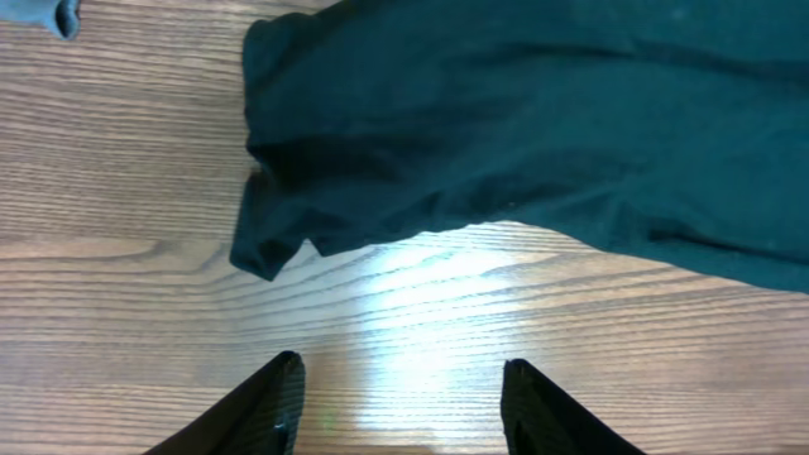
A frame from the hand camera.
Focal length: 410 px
Relative to my fingers, the dark fabric at <597, 120> is on my right.
Looking through the wrist camera, the vertical separation between the gripper's forward line and the dark fabric at <597, 120> is 25 mm up.
